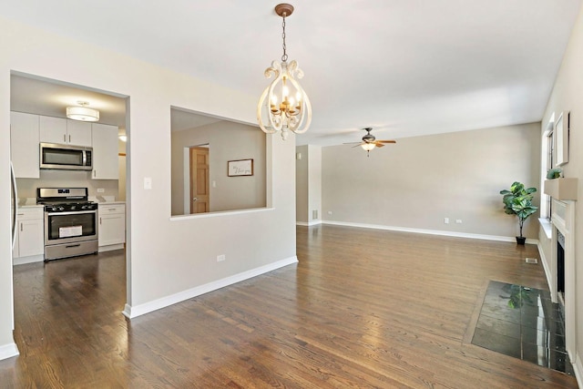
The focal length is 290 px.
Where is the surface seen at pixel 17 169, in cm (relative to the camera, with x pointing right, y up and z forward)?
(-446, 40, 472)

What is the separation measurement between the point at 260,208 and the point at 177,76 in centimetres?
207

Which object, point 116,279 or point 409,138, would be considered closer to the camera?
point 116,279

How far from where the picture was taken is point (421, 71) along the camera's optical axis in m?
3.16

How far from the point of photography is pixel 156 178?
9.93ft

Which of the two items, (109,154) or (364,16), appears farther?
(109,154)

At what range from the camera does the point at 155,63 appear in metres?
2.94

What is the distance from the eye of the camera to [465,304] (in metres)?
3.09

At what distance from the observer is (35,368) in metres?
2.01

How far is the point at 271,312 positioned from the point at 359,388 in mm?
1252

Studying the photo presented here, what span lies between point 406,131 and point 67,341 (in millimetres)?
6910

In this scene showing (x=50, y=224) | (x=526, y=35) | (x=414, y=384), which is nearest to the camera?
(x=414, y=384)

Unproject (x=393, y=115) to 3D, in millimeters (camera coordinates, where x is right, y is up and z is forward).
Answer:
(1815, 1416, 5180)

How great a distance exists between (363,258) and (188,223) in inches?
120

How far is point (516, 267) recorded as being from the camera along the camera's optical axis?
4.42 m

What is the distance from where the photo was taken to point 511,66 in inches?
120

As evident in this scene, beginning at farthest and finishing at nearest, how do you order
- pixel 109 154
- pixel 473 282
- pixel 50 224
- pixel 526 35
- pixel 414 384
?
pixel 109 154, pixel 50 224, pixel 473 282, pixel 526 35, pixel 414 384

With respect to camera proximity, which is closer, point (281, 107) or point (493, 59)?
point (281, 107)

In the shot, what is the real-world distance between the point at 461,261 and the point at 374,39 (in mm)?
3921

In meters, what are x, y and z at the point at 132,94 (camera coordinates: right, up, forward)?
(-1.55, 0.98, 2.83)

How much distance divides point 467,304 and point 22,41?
15.3ft

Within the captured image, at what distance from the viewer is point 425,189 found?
742 cm

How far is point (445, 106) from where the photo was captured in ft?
15.0
